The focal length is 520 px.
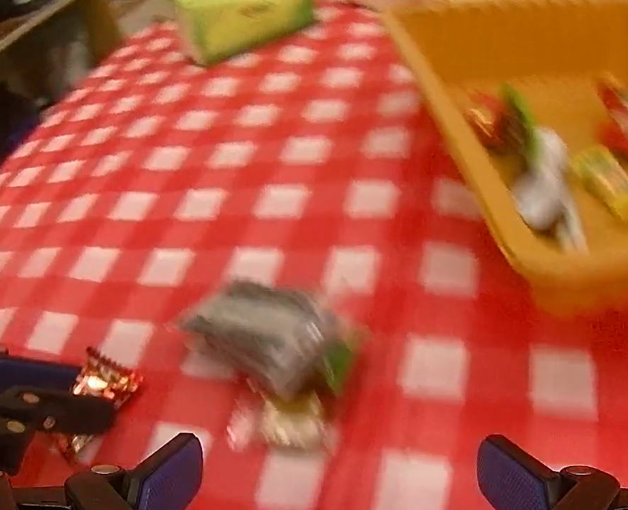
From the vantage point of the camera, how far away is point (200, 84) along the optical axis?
491 millimetres

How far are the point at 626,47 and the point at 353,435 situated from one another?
363 millimetres

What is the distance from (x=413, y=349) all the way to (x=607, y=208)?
0.466 feet

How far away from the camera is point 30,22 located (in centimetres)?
91.1

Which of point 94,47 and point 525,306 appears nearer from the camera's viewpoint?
point 525,306

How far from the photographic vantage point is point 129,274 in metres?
0.31

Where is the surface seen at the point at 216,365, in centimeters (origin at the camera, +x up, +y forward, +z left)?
(-5.1, 24.4, 4.6)

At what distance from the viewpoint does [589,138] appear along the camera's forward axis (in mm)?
313

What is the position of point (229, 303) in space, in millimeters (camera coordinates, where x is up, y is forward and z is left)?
(-21, 235, 38)

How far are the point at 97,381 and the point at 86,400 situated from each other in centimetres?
2.0

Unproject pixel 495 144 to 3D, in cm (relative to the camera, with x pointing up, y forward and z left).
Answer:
(7.0, 31.2, -11.1)

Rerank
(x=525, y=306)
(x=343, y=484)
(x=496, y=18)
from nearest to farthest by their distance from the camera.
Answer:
(x=343, y=484) < (x=525, y=306) < (x=496, y=18)

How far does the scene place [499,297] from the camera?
23.5cm

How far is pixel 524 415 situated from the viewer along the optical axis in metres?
0.19

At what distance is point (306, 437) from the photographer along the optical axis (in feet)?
0.64

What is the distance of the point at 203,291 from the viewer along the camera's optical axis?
0.28m

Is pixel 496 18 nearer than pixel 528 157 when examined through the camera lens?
No

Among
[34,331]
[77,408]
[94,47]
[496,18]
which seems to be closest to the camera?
[77,408]

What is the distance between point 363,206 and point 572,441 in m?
0.17

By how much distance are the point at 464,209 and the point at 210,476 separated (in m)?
0.19

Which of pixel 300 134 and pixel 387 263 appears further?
pixel 300 134

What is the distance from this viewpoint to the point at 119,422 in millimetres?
231
